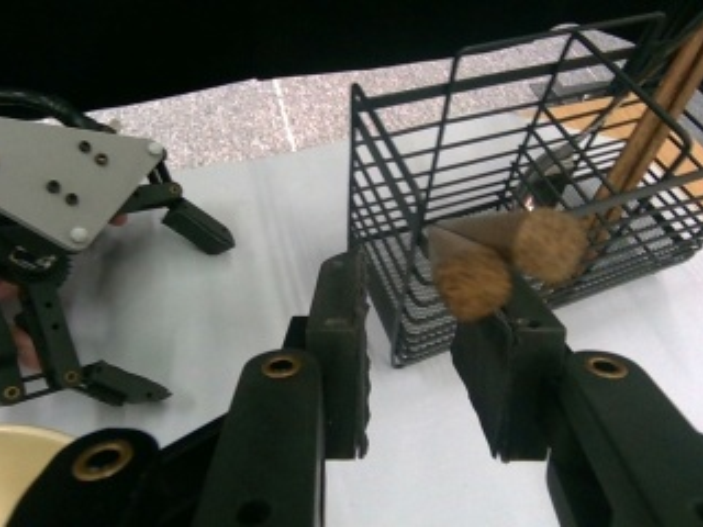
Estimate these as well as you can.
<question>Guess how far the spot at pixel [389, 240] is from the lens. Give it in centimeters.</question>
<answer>31.4 centimeters.</answer>
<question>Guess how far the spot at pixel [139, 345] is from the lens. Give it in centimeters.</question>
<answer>27.2 centimeters.</answer>
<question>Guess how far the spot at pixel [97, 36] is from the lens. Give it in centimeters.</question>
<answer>89.7 centimeters.</answer>
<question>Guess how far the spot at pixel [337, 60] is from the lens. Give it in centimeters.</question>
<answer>112.3 centimeters.</answer>
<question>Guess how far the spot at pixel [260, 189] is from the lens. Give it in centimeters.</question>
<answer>33.7 centimeters.</answer>
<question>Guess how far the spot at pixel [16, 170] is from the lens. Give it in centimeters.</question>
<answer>16.4 centimeters.</answer>
